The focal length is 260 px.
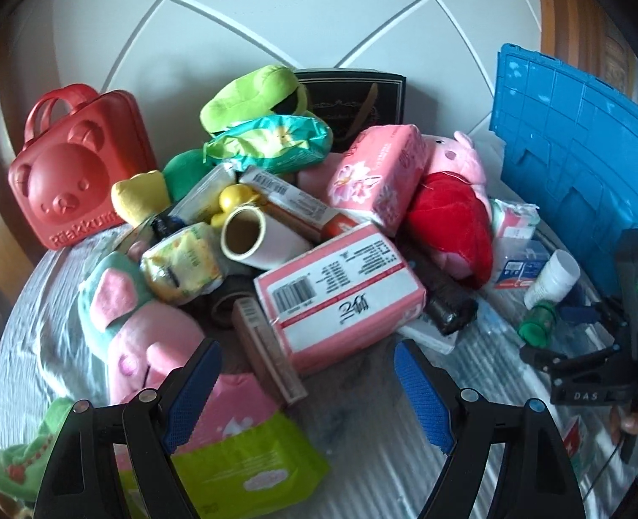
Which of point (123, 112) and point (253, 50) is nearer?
point (123, 112)

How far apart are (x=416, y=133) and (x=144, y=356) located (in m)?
0.307

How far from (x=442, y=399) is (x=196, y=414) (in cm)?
8.6

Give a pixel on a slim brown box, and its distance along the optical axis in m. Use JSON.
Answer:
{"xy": [268, 354], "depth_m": 0.184}

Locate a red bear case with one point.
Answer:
(82, 172)

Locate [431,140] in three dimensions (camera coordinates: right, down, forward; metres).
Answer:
(0.137, -0.145, 0.272)

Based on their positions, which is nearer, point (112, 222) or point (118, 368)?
point (118, 368)

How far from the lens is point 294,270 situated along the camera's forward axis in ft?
0.680

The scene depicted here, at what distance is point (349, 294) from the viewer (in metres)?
0.187

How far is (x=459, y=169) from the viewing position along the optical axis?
9.84 inches

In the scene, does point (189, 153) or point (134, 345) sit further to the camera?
point (189, 153)

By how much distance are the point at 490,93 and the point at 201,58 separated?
783 millimetres

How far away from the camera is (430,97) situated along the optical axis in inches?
21.36

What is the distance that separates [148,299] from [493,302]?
0.351 metres

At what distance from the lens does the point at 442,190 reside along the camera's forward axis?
23.9 cm

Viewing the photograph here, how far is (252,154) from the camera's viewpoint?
267mm

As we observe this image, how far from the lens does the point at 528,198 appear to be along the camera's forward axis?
0.380m

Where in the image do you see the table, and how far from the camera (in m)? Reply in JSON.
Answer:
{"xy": [378, 481], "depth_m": 0.138}

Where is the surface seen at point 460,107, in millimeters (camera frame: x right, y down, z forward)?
(406, -435, 572)

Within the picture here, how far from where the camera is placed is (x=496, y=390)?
0.583ft
